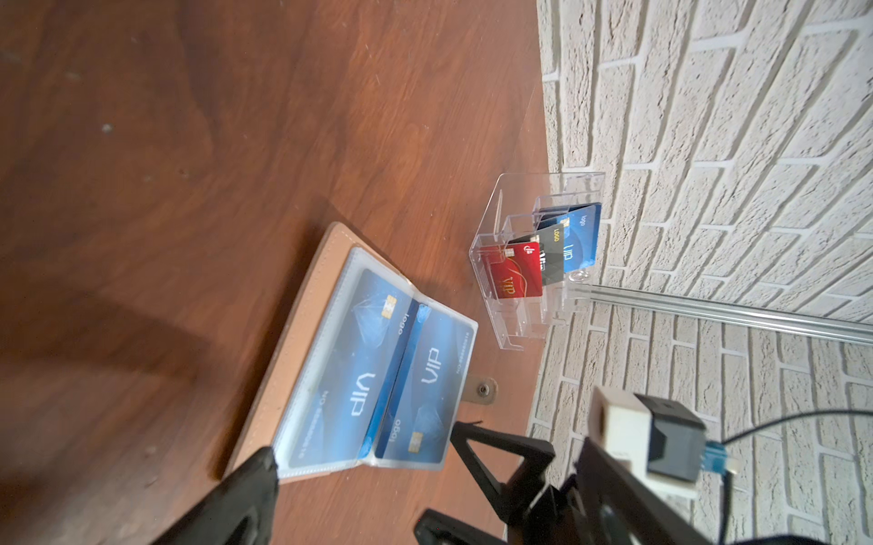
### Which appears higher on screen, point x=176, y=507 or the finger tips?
the finger tips

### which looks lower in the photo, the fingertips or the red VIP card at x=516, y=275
the fingertips

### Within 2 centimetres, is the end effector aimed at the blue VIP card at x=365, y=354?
no

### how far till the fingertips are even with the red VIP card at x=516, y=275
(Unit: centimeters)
22.4 centimetres

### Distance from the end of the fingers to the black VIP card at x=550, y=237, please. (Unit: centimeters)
24.9 centimetres

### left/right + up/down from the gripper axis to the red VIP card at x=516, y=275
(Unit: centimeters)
right by 9.1 centimetres and down by 5.1 centimetres

